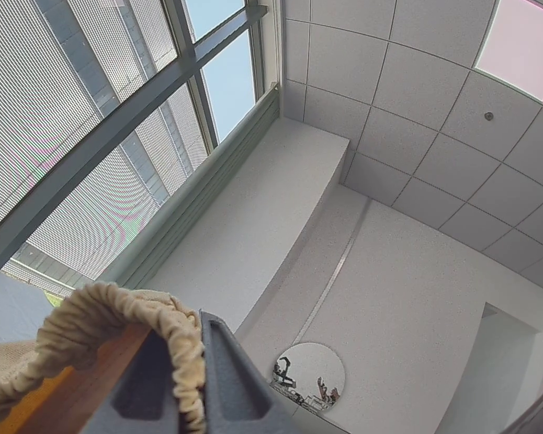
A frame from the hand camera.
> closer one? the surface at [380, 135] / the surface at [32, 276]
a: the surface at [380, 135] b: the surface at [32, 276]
b: the surface at [32, 276]
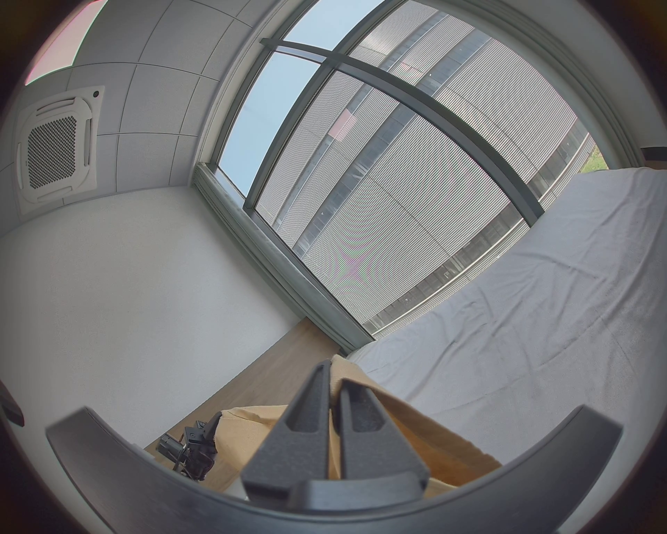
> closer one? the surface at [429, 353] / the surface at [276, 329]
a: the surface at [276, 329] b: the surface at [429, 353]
b: the surface at [429, 353]
